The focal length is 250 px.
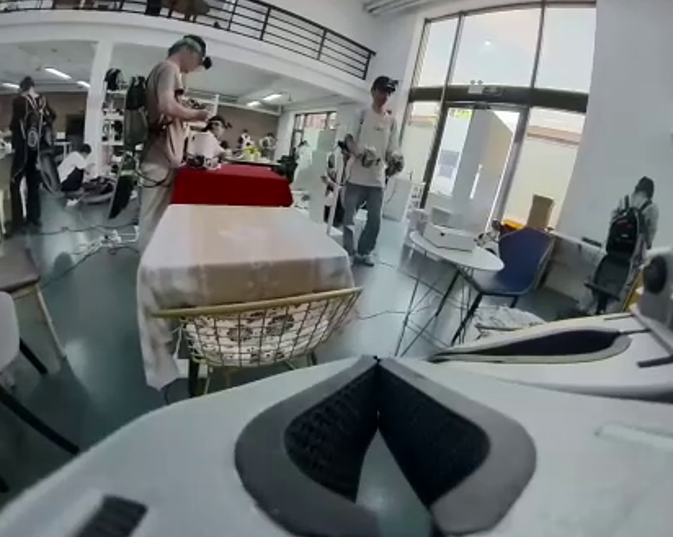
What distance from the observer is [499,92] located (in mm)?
2856

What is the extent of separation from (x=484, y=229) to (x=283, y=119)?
550.8cm

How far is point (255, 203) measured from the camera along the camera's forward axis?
156.7 centimetres

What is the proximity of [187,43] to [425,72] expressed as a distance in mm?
4772

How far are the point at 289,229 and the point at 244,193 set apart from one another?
2.407 feet

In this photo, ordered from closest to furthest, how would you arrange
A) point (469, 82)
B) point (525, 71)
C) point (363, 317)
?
point (363, 317) → point (525, 71) → point (469, 82)

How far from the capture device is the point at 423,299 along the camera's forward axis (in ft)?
6.434

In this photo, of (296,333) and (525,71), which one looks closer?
(296,333)

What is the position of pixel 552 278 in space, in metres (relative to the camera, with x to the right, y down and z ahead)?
(2.816, 0.210, 2.512)

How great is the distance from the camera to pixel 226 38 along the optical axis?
2.954 meters

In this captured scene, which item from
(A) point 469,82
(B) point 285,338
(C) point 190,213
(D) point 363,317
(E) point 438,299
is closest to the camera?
(B) point 285,338

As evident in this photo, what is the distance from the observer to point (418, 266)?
2.587 metres

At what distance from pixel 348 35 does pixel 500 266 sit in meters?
5.988

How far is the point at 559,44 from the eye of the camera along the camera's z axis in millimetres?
1847

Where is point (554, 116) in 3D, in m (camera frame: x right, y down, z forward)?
(3.153, -2.194, 2.328)

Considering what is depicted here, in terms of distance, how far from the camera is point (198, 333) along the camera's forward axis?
2.044 ft

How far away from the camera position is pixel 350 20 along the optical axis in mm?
3866

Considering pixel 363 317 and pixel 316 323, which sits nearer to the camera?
pixel 316 323

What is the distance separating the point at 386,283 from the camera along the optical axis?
2.144 m

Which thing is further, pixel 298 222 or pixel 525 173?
pixel 525 173

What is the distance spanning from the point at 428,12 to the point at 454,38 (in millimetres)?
929

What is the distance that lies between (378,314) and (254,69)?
4.644 metres

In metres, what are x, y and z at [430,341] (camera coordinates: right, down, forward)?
(0.591, 0.487, 1.495)
